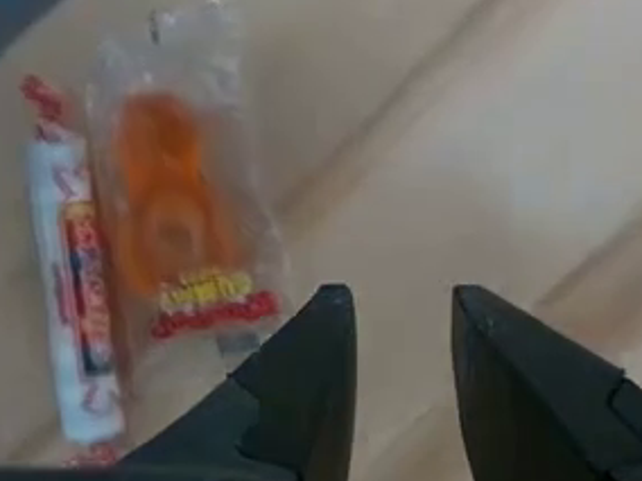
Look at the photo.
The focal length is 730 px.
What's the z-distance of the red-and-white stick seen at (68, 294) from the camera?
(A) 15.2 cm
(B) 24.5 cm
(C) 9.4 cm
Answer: (A) 15.2 cm
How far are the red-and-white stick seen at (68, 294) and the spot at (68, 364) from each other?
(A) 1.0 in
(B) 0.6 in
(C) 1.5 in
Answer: (B) 0.6 in
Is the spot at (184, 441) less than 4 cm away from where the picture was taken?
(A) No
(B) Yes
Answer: (A) No
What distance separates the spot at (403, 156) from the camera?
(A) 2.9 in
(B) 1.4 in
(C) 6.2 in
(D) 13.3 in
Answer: (C) 6.2 in
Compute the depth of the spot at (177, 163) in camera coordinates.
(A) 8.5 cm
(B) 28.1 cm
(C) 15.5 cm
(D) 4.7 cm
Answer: (C) 15.5 cm
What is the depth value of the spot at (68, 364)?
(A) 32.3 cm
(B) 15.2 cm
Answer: (B) 15.2 cm
